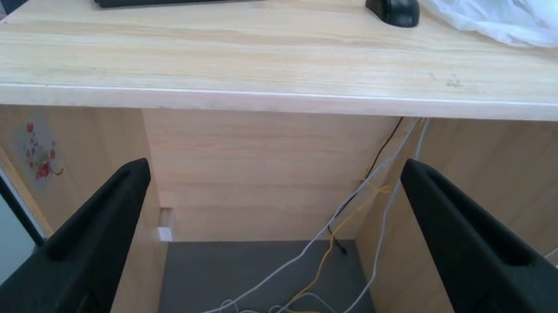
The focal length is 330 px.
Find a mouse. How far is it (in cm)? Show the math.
Position in the image: (406, 12)
Endpoints: (374, 12), (419, 12)
Apparent size = 419 − 374 = 45 px
True size ≈ 5.4 cm
Depth = focal length × true size ÷ apparent size = 330 × 5.4 ÷ 45 = 39.6 cm
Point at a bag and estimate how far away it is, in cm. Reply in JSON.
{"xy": [523, 21], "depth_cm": 37.3}
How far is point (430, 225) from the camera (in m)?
0.11
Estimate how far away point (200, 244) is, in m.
1.19
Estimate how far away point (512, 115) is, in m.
0.31
